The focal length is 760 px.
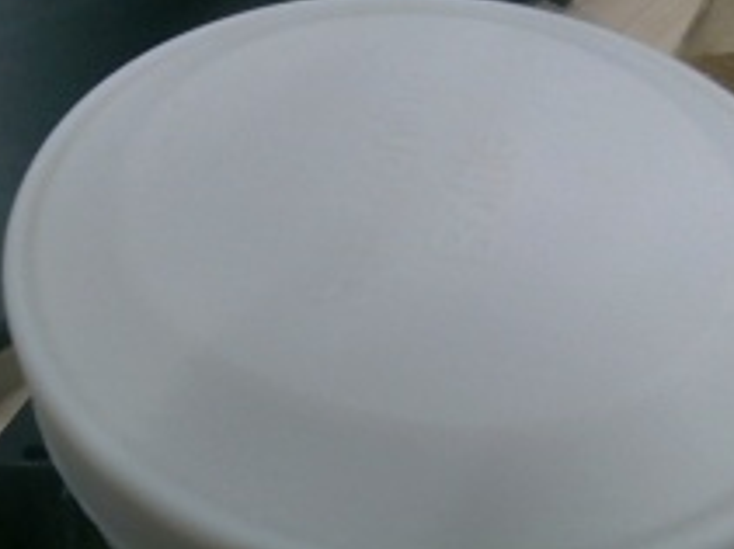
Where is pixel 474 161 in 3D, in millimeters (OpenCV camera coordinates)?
(10, -11, 74)

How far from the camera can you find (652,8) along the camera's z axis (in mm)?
460

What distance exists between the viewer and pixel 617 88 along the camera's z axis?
8.3cm

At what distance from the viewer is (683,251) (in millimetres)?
69

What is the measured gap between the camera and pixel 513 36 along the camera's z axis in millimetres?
88

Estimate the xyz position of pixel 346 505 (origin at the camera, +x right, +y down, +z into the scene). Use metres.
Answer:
(-0.001, 0.016, 0.051)

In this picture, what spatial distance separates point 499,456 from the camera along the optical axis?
0.179 ft

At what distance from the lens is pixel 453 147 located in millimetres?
75

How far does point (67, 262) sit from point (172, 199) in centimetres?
1.1

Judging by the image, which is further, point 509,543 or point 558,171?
point 558,171

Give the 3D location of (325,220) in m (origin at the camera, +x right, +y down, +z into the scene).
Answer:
(-0.004, -0.005, 0.068)

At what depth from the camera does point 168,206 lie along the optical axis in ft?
0.220

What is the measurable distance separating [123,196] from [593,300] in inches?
1.65

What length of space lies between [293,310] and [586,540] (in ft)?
0.090

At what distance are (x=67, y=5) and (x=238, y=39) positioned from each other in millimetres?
299

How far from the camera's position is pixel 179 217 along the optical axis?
0.218 feet

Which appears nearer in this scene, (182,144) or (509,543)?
(509,543)

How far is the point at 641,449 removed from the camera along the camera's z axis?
5.6cm

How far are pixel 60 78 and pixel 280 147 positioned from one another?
264 mm

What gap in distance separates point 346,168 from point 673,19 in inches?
17.39
